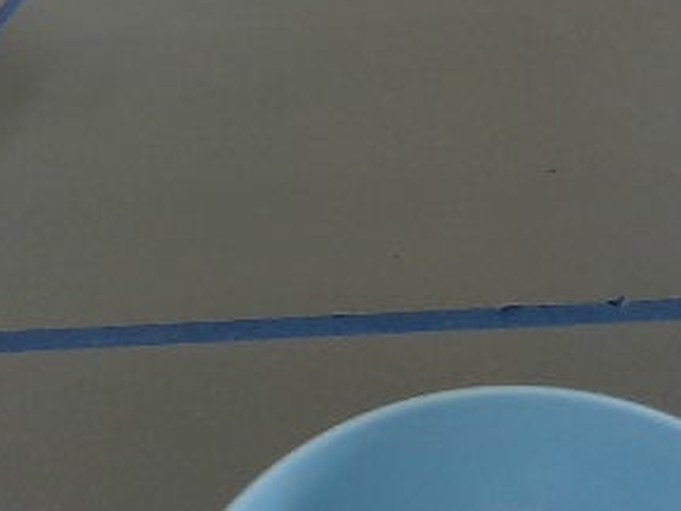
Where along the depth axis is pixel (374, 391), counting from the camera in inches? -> 11.3 inches
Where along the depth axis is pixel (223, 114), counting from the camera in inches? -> 17.2 inches
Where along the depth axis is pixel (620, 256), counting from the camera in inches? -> 12.8 inches
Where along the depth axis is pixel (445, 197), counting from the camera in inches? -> 14.3 inches
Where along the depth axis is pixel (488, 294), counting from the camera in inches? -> 12.4 inches
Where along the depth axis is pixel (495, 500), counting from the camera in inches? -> 6.3 inches
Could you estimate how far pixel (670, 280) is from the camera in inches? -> 12.4 inches
